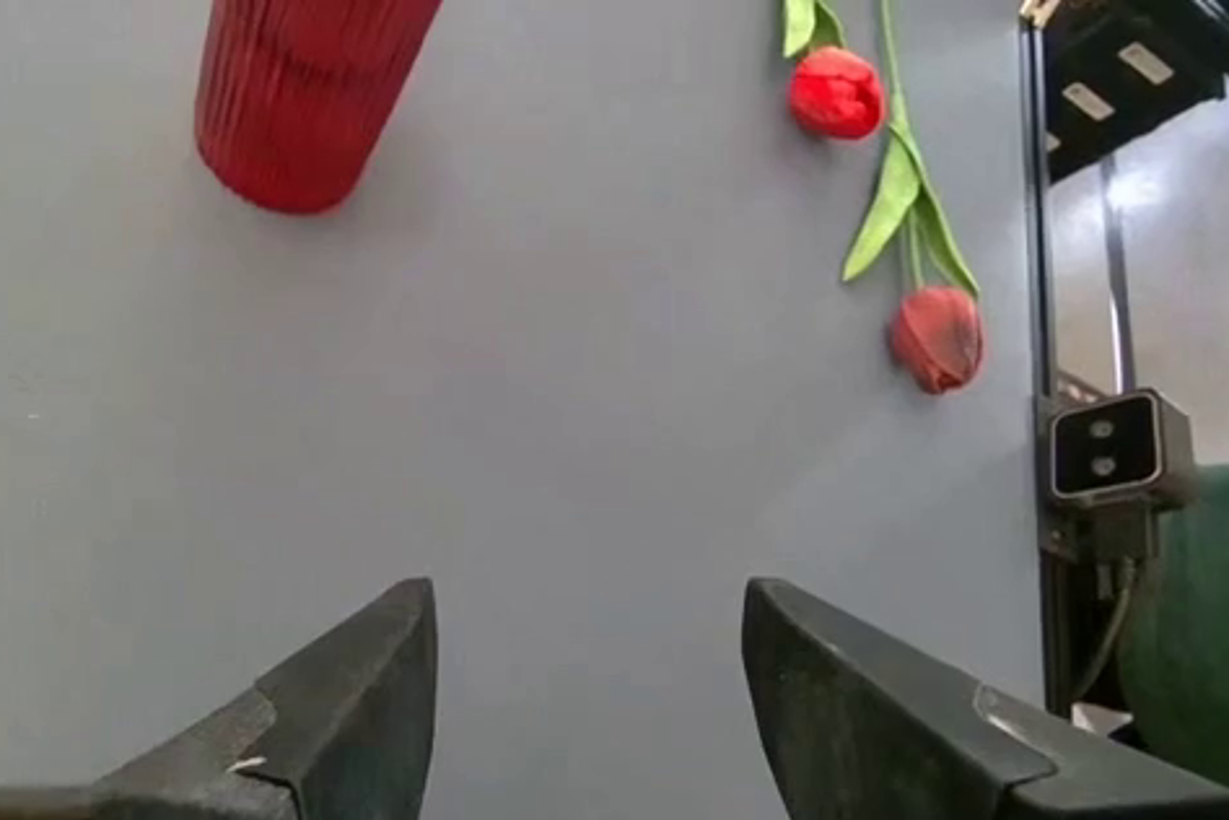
> 75 millimetres wide hole, the red tulip at (836, 99) pass or not
Reply YES or NO.
YES
> Say how far the red vase at (307, 63) is from the red tulip at (836, 99). Use mm. No need to be exact. Spell it out.
two hundred forty-nine millimetres
> Depth to the red vase, please. Use mm. No need to be exact. Spell it out.
two hundred millimetres
